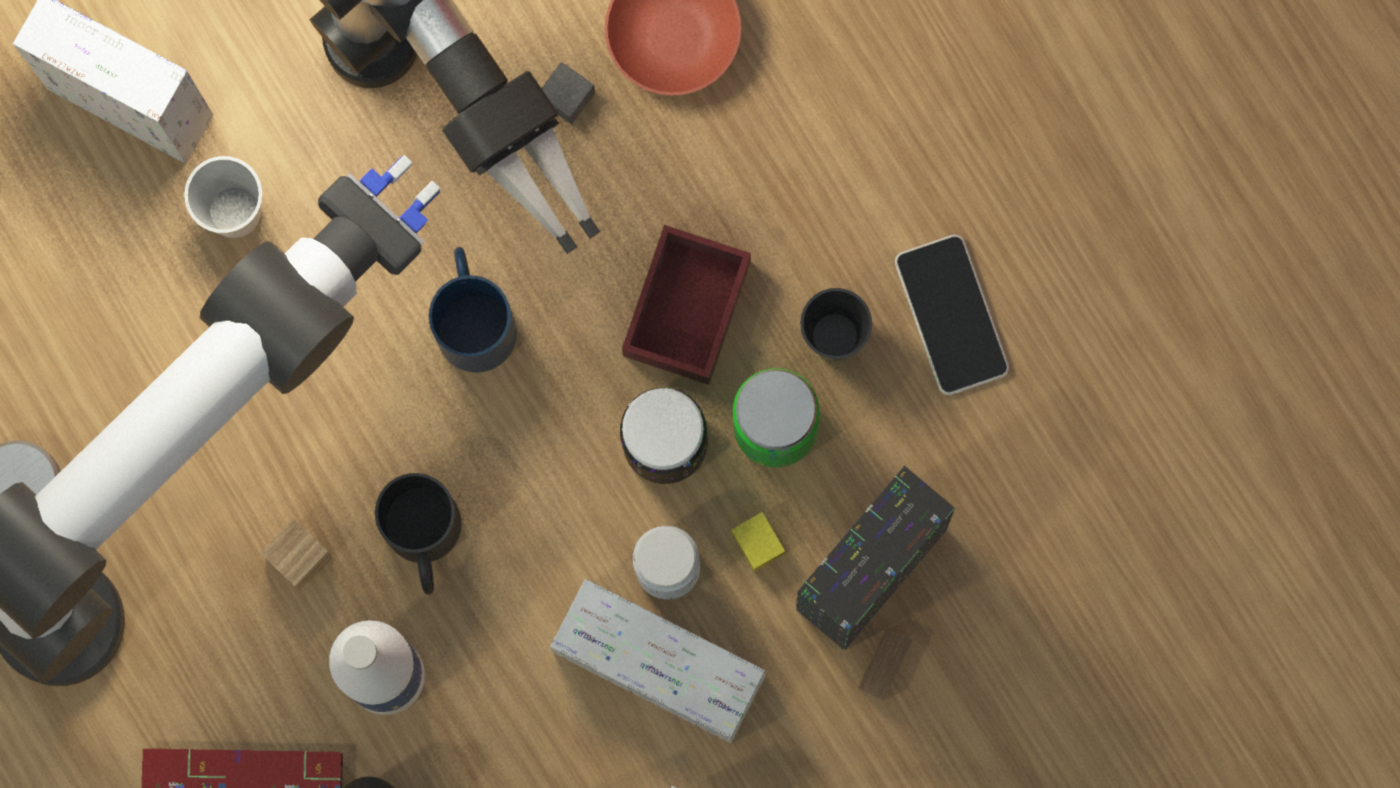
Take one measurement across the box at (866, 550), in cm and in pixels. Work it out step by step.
True size: about 6.9 cm
Edge pixels: (846, 533), (902, 581)
Size in pixels = sqrt((902 - 846)^2 + (581 - 533)^2) = 74 px
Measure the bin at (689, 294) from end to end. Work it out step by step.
True size: about 13.8 cm
Edge pixels: (664, 369), (708, 239)
Size in pixels = sqrt((708 - 664)^2 + (369 - 239)^2) = 137 px
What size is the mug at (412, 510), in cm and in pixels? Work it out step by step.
True size: about 9.1 cm
Edge pixels: (391, 481), (445, 554)
Size in pixels = sqrt((445 - 391)^2 + (554 - 481)^2) = 91 px
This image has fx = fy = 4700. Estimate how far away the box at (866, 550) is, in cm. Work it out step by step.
Depth = focal length * true size / size in pixels = 4700 * 6.9 / 74 = 438.2 cm
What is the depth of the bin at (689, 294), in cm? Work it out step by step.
Depth = focal length * true size / size in pixels = 4700 * 13.8 / 137 = 473.4 cm
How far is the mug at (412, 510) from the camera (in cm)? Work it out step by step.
Depth = focal length * true size / size in pixels = 4700 * 9.1 / 91 = 470.0 cm
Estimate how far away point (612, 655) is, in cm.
449.6
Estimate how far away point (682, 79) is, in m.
4.63
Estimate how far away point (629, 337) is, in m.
4.56
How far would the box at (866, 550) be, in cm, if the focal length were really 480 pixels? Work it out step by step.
Depth = focal length * true size / size in pixels = 480 * 6.9 / 74 = 44.8 cm
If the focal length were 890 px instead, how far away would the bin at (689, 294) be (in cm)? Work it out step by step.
Depth = focal length * true size / size in pixels = 890 * 13.8 / 137 = 89.6 cm
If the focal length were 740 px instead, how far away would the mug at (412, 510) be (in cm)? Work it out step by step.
Depth = focal length * true size / size in pixels = 740 * 9.1 / 91 = 74.0 cm
